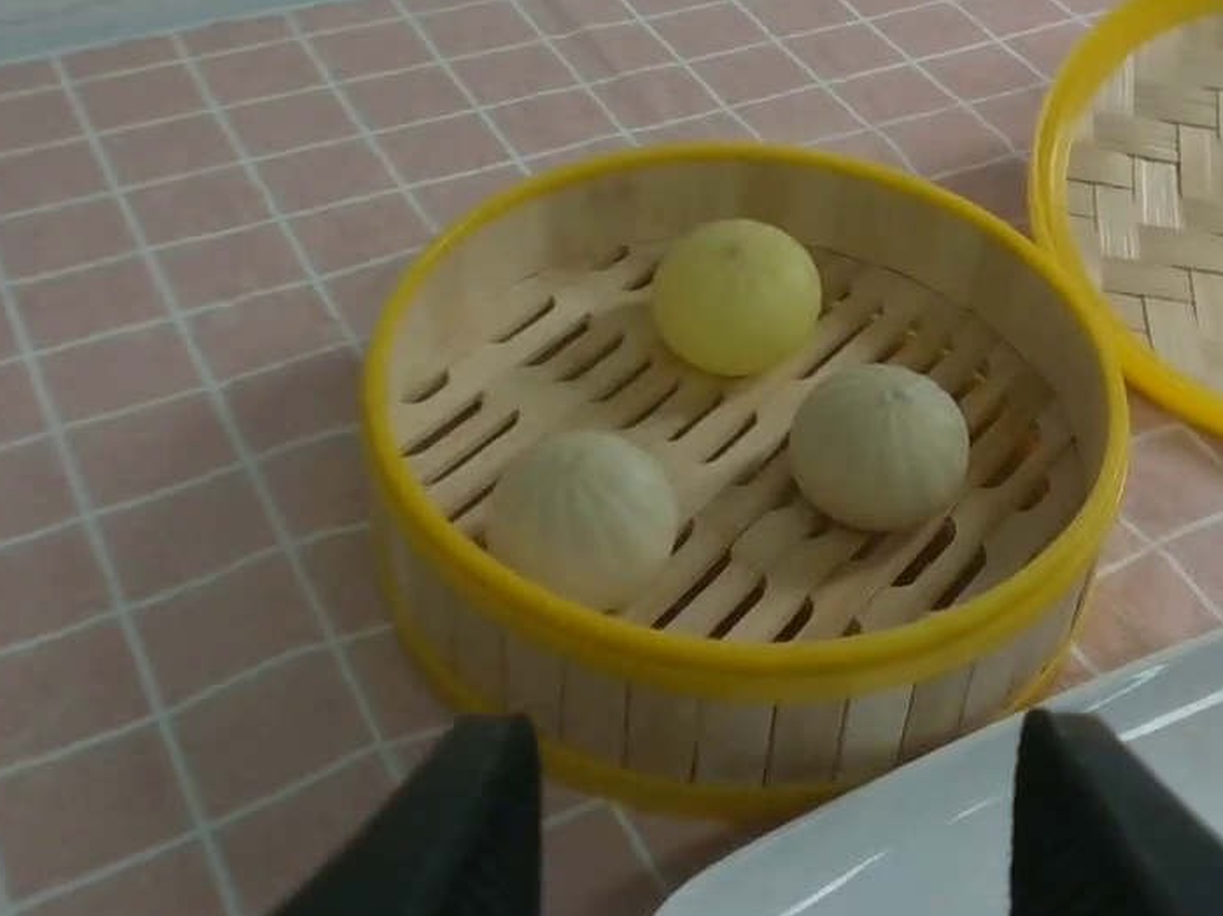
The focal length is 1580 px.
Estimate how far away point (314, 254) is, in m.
0.578
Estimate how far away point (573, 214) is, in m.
0.526
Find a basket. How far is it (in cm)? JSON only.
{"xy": [819, 647], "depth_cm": 38.0}
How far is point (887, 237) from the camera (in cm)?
53.4
